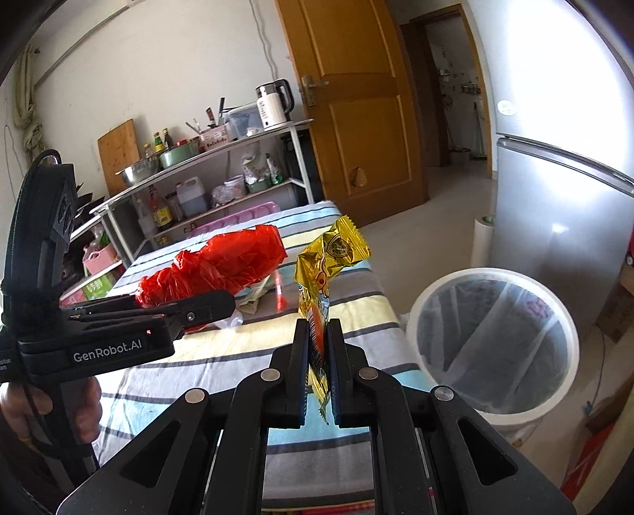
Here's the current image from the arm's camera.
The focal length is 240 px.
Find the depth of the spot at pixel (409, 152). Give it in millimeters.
Roughly 1439 mm.

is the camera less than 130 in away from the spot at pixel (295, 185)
yes

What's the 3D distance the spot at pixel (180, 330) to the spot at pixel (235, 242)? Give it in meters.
They're about 0.068 m apart.

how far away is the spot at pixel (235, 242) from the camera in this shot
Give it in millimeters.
Looks like 157 mm.

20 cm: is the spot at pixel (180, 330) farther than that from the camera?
no

